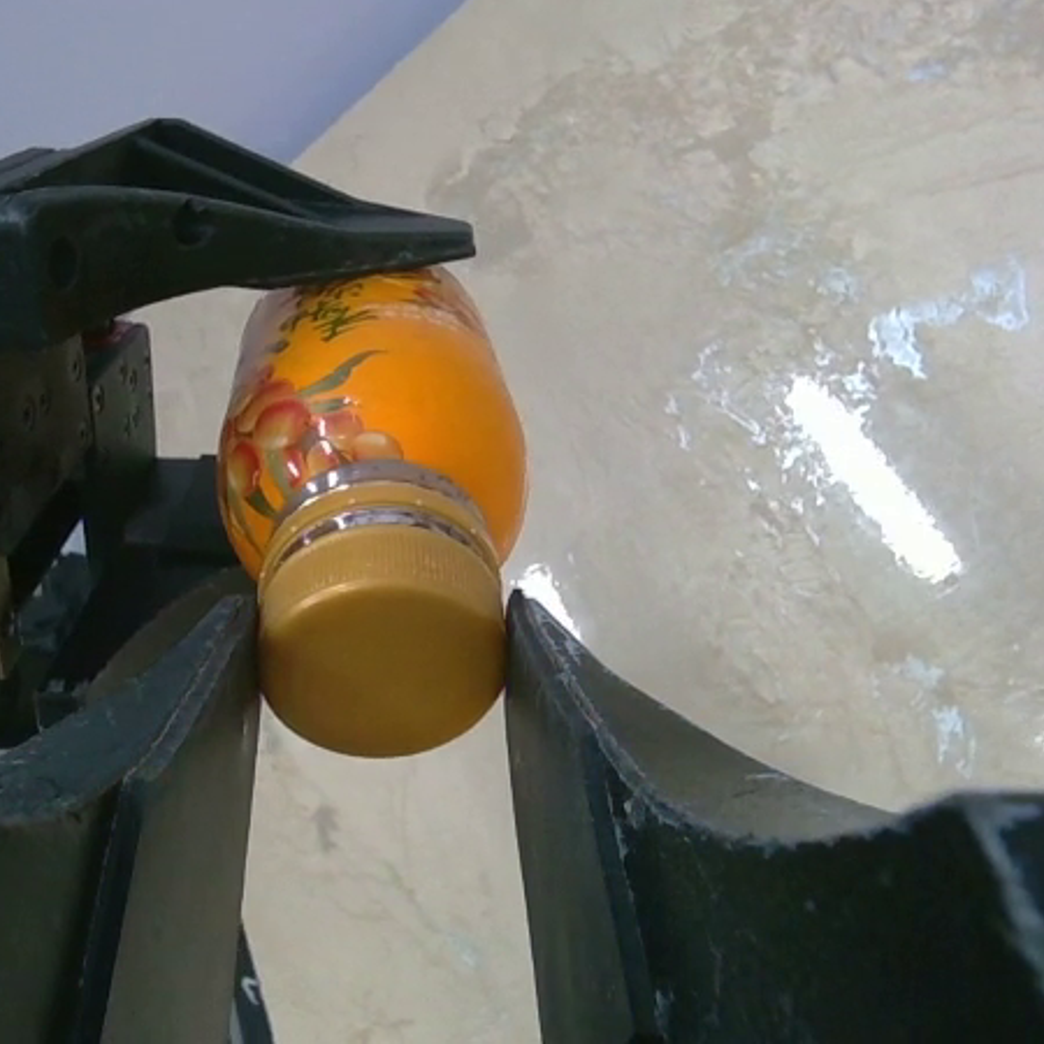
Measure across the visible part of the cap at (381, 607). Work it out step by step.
Physical span: about 4.2 cm
Edge pixels: (381, 486), (381, 755)
Span in the image = 755 - 486 = 269 px
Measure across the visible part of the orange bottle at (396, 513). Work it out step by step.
Physical span: about 5.7 cm
Edge pixels: (233, 540), (524, 493)
Span in the image = sqrt((524 - 233)^2 + (540 - 493)^2) = 295 px
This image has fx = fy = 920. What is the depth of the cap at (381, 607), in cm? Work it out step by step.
Distance from the camera = focal length * physical span / span in the image = 920 * 4.2 / 269 = 14.4 cm
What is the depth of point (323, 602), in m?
0.132
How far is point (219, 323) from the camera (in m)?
0.615
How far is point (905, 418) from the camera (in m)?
0.365
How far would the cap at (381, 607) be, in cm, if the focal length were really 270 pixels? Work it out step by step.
Distance from the camera = focal length * physical span / span in the image = 270 * 4.2 / 269 = 4.2 cm
